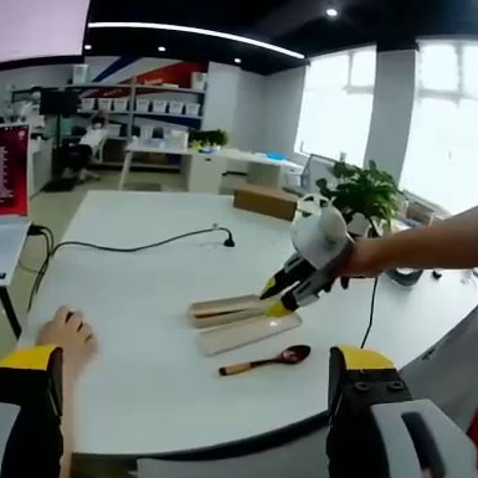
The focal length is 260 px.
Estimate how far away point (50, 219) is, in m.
2.697
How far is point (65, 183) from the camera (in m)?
4.041
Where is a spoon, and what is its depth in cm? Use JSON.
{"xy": [293, 354], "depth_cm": 43.3}
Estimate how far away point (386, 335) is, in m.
0.492
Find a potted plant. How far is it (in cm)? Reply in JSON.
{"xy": [365, 195], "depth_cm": 99.2}
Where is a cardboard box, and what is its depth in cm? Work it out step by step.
Location: (277, 202)
Edge pixels: (235, 193), (295, 208)
Span in the image = sqrt((295 - 235)^2 + (208 - 193)^2) = 62 px
Real span ≈ 29.1 cm
Depth = focal length * real span / span in the image = 260 * 29.1 / 62 = 122.0 cm
